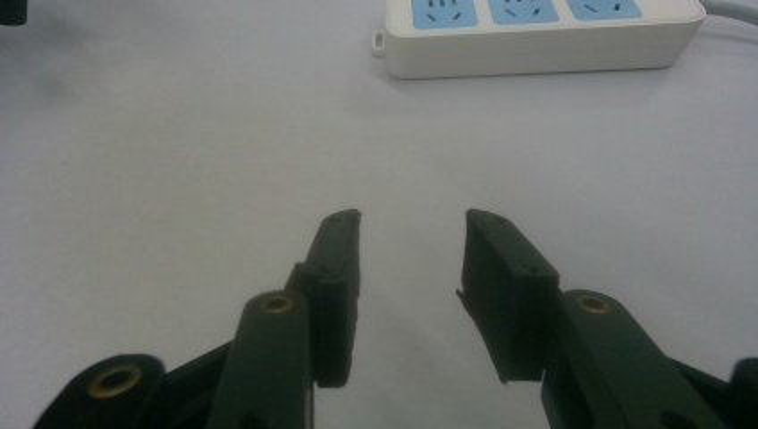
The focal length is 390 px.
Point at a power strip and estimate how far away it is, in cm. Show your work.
Pixel: (546, 34)
Edges: (372, 39), (690, 39)
Size in the image = 690 - 372 = 318 px
Real size: about 17.6 cm
Distance = focal length * real size / size in the image = 390 * 17.6 / 318 = 21.6 cm
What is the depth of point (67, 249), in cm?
17.8
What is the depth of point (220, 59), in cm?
25.2
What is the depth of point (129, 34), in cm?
27.4
